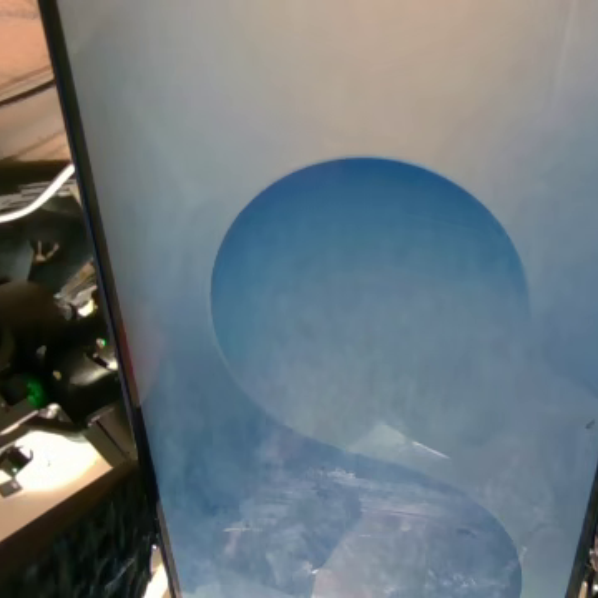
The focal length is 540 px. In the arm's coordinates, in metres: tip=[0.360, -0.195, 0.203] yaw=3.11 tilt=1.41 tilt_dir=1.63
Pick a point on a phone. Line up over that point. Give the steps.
Phone: pixel (381, 171)
Where the gripper would land: (370, 490)
Gap right in the image ≈ 0.029 m
Gap up in the image ≈ 0.013 m
Image right, in the arm's axes = (cos(yaw), sin(yaw)) = (cos(3.11), sin(3.11)) = (-1.000, 0.032)
Image up, in the arm's axes = (-sin(yaw), cos(yaw)) = (-0.032, -1.000)
Move = gap right × image right + gap up × image up = 0.029 × (-1.000, 0.032) + 0.013 × (-0.032, -1.000) = (-0.029, -0.012) m
New position = tip + move = (0.360, -0.195) + (-0.029, -0.012) = (0.331, -0.207) m
Length of the move = √((-0.029)² + (-0.012)²) = 0.031 m
Lined up to begin with (within 0.02 m)? 0.031 ≥ 0.02, so no
